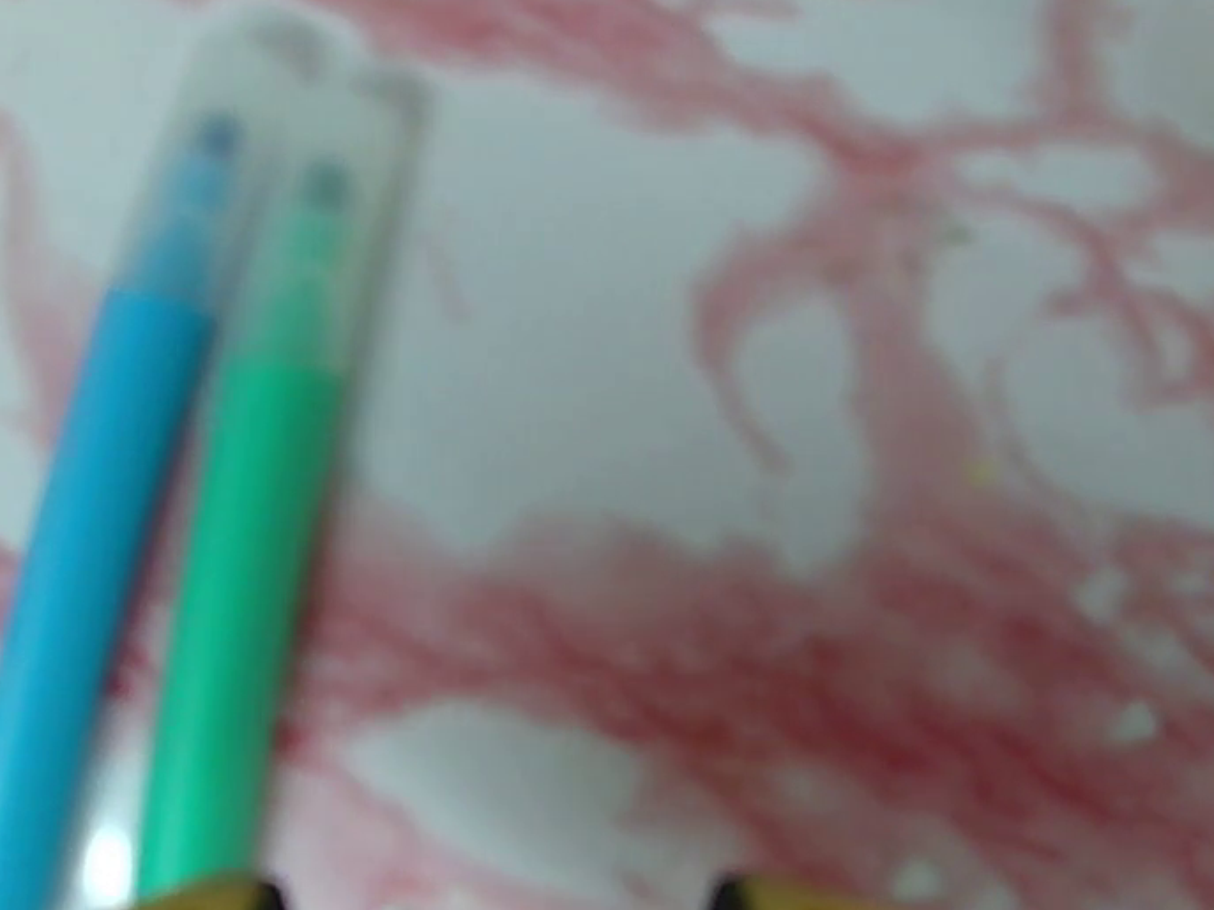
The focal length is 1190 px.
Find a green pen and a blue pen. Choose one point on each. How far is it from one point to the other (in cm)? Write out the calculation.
Green pen: pixel (248, 589), depth ≈ 14.0 cm
Blue pen: pixel (78, 589), depth ≈ 14.2 cm
Difference in the image plane ≈ 2.3 cm
Depth difference = 14.2 - 14.0 = 0.2 cm
Total distance = √(difference in the image plane² + depth difference²) = √(2.3² + 0.2²) = 2.3 cm
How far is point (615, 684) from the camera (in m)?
0.15
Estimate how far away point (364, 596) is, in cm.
15.0
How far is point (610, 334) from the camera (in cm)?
15.2
